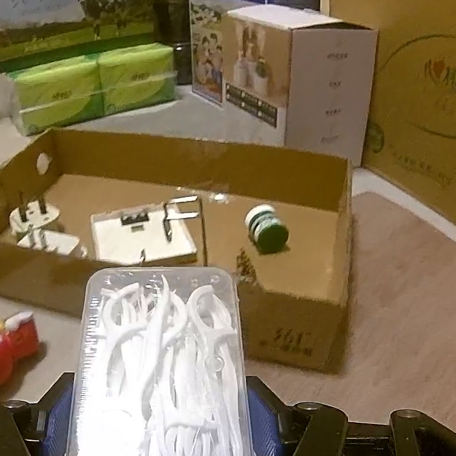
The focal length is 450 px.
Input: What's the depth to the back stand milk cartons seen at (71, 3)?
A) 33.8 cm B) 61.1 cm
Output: B) 61.1 cm
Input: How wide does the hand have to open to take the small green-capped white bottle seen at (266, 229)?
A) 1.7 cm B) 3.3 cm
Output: B) 3.3 cm
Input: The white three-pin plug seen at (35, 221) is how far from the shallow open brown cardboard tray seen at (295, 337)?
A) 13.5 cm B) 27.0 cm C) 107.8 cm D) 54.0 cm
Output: B) 27.0 cm
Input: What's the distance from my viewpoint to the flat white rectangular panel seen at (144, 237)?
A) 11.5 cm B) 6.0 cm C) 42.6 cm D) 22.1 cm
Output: C) 42.6 cm
